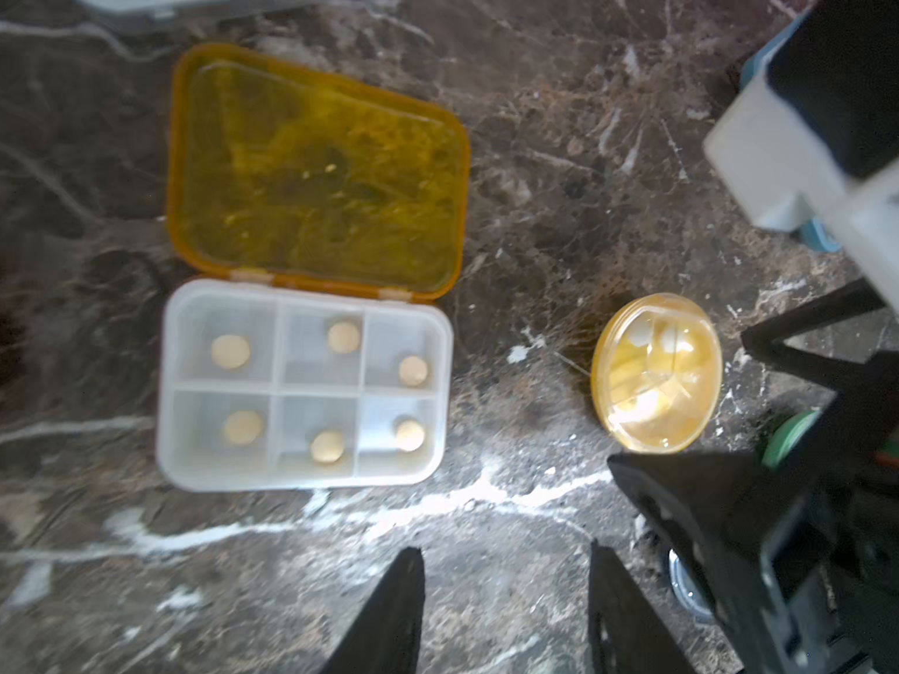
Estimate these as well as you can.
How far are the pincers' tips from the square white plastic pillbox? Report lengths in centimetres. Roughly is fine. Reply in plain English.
Close to 10 cm.
